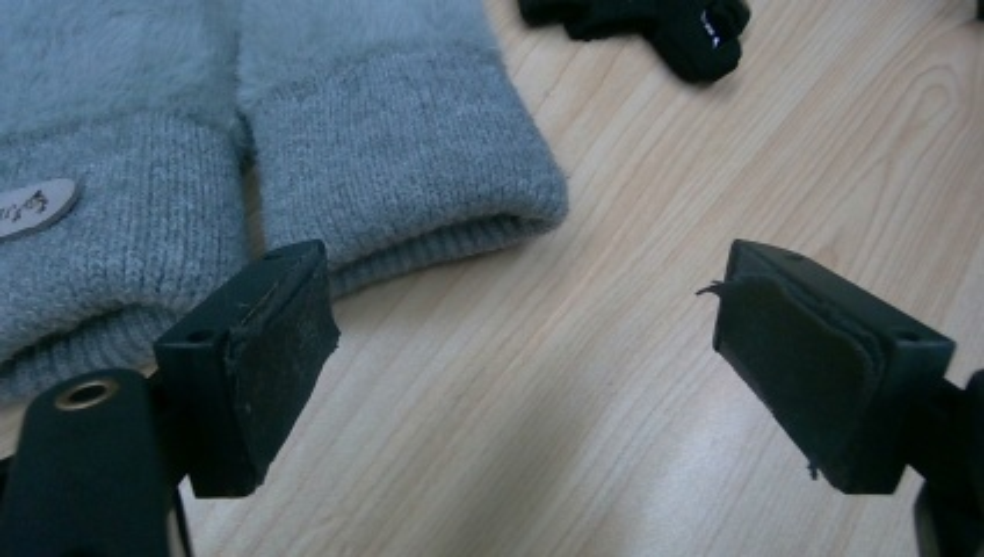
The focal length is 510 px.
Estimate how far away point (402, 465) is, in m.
0.133
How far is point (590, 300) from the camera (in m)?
0.156
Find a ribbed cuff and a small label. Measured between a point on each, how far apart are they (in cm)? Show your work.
Ribbed cuff: pixel (400, 175), depth ~ 14.1 cm
Small label: pixel (33, 207), depth ~ 13.1 cm
Difference across the image ~ 9.5 cm
Depth difference = 14.1 - 13.1 = 1.0 cm
Distance = sqrt(difference across the image**2 + depth difference**2) = sqrt(9.5**2 + 1.0**2) = 9.6 cm
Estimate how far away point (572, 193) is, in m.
0.173
